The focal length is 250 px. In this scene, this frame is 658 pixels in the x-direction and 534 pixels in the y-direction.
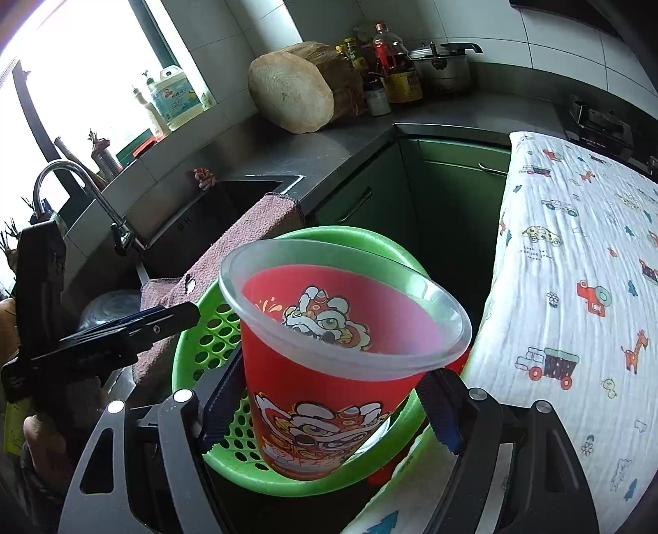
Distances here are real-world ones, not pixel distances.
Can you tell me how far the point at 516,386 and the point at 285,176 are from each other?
522 millimetres

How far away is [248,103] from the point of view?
2.392ft

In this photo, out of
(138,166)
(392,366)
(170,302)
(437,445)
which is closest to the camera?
(392,366)

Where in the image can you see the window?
(82, 74)

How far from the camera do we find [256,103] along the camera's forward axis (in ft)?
2.343

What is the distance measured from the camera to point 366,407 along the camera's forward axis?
0.075 metres

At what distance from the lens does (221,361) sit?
287 mm

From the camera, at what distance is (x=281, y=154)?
2.061ft

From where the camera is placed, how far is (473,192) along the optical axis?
544 mm

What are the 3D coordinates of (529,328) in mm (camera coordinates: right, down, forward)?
(156, 38, 147)

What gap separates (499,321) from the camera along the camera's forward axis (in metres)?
0.164

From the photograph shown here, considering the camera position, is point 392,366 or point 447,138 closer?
point 392,366

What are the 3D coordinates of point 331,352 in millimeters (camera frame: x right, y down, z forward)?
(1, 18, 61)

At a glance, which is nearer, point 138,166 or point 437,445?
point 437,445

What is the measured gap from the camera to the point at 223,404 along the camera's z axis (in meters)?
0.079

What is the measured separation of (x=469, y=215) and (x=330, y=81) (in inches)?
19.97

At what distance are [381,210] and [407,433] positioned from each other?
1.809 feet

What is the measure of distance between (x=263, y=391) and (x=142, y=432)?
50 mm
